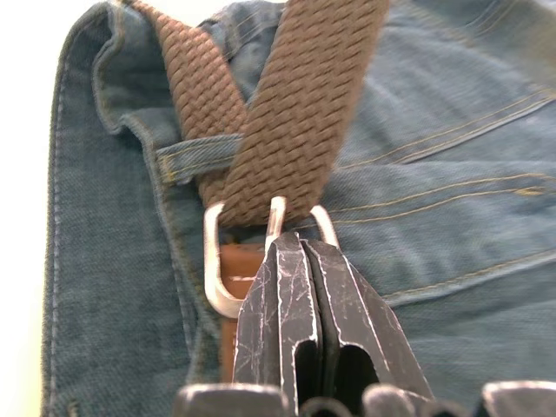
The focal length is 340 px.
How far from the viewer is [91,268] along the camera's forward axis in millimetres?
110

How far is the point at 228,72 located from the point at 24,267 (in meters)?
0.11

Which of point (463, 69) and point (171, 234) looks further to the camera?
point (463, 69)

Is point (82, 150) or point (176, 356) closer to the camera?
point (176, 356)

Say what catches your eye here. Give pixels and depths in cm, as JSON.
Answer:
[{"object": "buckle", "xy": [211, 261], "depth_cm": 10.1}]

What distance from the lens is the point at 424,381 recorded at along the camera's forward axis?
5.5 cm

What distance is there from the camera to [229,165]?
117 mm

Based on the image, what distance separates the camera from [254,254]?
102 mm

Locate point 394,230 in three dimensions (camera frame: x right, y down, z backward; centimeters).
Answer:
(4.3, 0.8, -12.8)

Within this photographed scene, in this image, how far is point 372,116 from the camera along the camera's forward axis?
177 millimetres

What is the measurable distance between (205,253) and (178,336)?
0.083ft

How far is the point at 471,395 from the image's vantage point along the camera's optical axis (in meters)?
0.10

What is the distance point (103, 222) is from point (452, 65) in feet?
0.71

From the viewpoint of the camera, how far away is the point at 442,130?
6.93 inches

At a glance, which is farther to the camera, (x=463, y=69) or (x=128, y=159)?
(x=463, y=69)

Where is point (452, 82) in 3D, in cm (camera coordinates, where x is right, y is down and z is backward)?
(10.4, -7.6, -20.3)

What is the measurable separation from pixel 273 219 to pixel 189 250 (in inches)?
1.21

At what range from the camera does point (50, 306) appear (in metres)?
0.10
